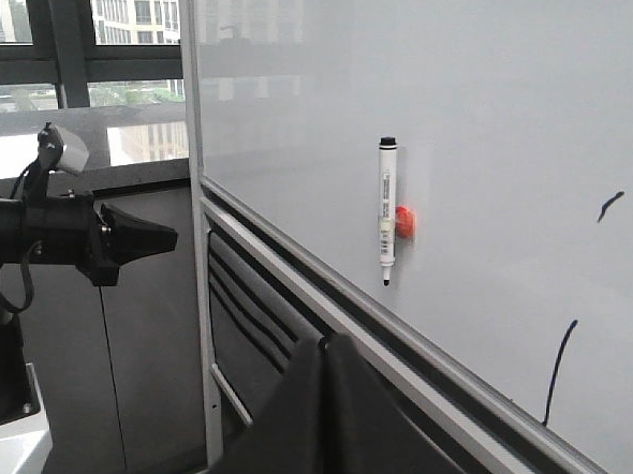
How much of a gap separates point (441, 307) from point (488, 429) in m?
0.11

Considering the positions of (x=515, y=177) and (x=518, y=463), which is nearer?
(x=515, y=177)

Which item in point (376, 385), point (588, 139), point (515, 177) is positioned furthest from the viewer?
point (515, 177)

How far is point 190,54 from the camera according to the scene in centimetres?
85.5

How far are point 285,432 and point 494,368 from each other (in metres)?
0.37

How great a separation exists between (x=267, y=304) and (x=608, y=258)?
21.23 inches

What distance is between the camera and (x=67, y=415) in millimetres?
1104

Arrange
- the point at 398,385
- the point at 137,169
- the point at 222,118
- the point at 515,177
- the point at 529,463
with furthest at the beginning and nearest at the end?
the point at 137,169 > the point at 222,118 > the point at 398,385 > the point at 529,463 > the point at 515,177

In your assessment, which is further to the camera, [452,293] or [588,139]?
[452,293]

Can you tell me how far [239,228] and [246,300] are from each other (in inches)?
4.62

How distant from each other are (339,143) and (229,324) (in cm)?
51.8

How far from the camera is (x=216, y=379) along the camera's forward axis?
44.17 inches

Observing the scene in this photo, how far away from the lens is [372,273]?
1.733 feet

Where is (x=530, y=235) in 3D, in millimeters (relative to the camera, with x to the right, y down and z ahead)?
(145, -1, 354)

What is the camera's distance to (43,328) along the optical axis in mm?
999

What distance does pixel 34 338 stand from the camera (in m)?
1.00

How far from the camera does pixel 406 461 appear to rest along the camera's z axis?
68mm

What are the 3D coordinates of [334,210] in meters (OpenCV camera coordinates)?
(0.019, -0.029, 0.571)

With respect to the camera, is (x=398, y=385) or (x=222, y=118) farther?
(x=222, y=118)

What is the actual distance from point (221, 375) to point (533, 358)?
825mm

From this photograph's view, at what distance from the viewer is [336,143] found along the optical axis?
1.778 ft

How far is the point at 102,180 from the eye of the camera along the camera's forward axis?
0.94 m

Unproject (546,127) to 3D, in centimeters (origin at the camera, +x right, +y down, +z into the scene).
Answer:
(14.5, -6.9, 32.9)
